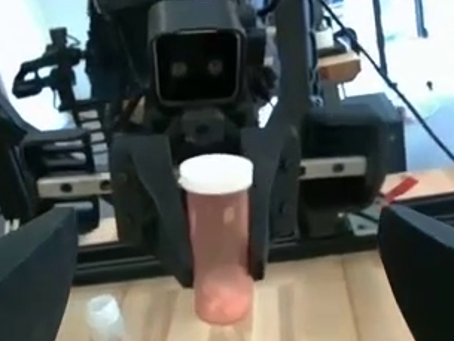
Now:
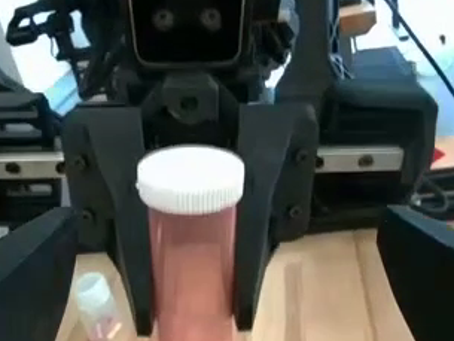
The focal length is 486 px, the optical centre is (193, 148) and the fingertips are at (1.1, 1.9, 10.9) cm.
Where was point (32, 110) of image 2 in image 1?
[78, 142]
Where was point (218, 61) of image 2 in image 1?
[221, 98]
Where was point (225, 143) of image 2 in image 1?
[235, 153]
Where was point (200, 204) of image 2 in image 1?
[223, 187]
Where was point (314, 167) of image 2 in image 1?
[298, 175]
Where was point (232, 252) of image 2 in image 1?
[247, 225]
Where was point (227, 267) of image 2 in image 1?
[244, 235]
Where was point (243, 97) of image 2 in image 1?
[242, 124]
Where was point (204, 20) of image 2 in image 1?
[210, 68]
